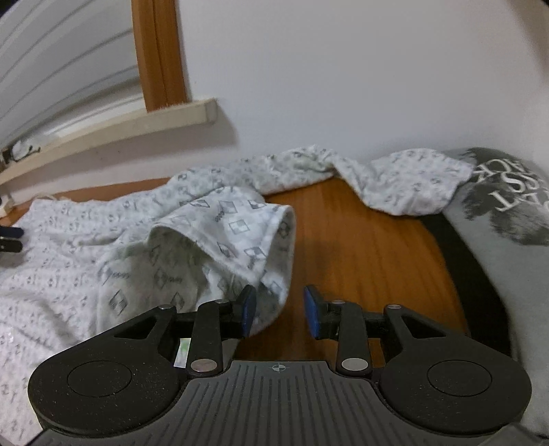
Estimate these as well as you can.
Between the dark strip near (x=470, y=274) and the spot at (x=132, y=165), the one lying at greater depth is the spot at (x=132, y=165).
The distance between the camera and the spot at (x=330, y=242) comes out to 0.22m.
Of the two, the shirt near (x=69, y=260) and the spot at (x=282, y=33), the farther is the spot at (x=282, y=33).
Looking through the camera, the spot at (x=255, y=49) is about 0.26m away.
